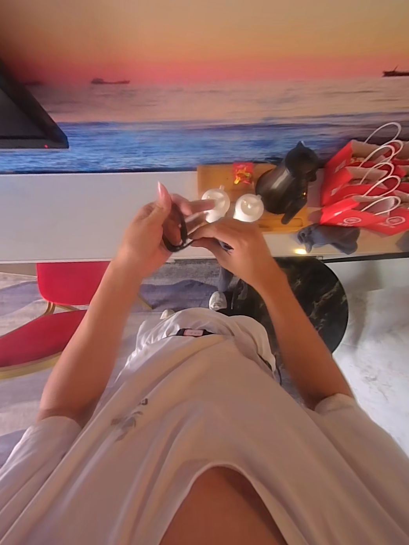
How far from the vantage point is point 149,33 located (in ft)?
1.381

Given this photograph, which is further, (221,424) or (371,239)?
(371,239)

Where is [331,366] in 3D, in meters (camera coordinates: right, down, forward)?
(0.200, 0.148, 0.367)

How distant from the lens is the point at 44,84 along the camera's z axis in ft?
1.545

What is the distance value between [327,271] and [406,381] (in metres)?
0.442

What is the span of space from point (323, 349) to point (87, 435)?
339mm

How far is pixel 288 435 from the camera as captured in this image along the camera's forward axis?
257mm

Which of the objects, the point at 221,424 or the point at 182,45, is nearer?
the point at 221,424

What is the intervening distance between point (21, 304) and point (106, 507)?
1.577 meters

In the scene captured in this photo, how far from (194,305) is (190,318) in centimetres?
91.8

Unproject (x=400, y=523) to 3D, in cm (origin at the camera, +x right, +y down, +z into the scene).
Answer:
(16.1, 20.6, 19.1)

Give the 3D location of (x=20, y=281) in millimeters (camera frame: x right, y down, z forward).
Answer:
(-1119, 56, 1420)

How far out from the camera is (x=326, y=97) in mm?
542

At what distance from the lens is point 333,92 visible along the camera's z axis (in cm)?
52.9

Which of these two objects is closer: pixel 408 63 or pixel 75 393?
pixel 75 393

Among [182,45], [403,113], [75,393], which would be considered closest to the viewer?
[75,393]

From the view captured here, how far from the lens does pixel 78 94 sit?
49.1cm

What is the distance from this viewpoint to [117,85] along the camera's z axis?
485 mm

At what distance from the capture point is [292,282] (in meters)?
0.943

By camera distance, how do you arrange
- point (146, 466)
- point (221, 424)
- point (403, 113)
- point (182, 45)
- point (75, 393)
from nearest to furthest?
1. point (146, 466)
2. point (221, 424)
3. point (75, 393)
4. point (182, 45)
5. point (403, 113)

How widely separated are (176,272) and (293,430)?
1216mm

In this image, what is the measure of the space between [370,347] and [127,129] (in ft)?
3.508

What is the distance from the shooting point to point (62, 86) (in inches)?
18.71
